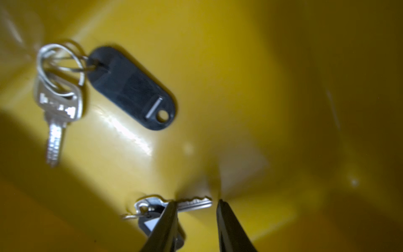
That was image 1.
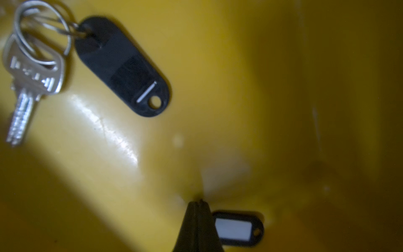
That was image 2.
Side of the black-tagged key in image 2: left.
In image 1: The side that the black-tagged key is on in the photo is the left.
